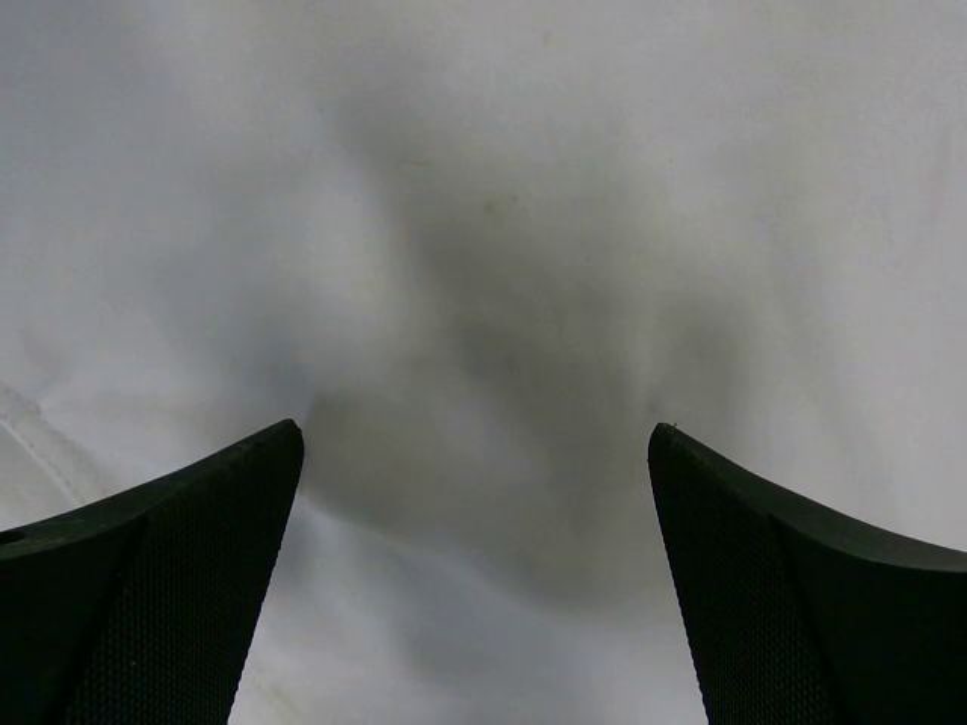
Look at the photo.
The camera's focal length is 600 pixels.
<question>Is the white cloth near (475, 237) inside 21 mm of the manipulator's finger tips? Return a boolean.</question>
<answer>False</answer>
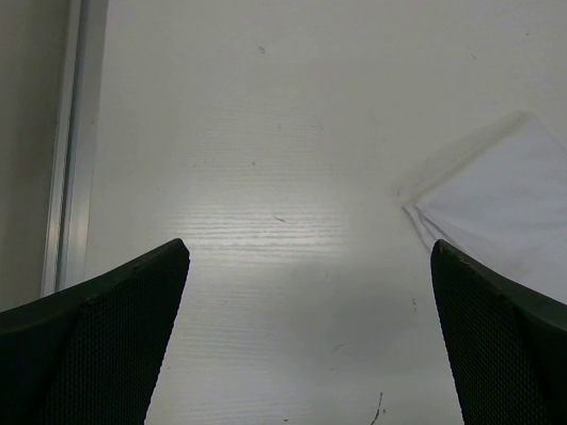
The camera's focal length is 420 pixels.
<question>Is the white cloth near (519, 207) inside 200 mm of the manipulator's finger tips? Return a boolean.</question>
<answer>False</answer>
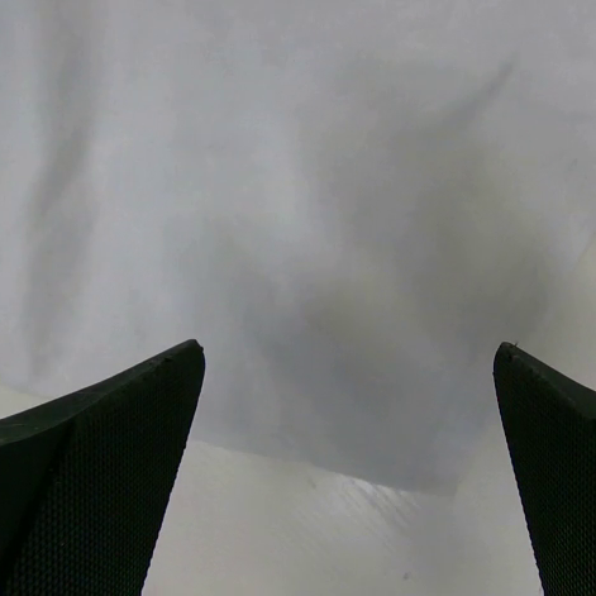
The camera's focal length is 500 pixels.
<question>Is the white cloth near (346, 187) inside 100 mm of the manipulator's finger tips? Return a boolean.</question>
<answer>True</answer>
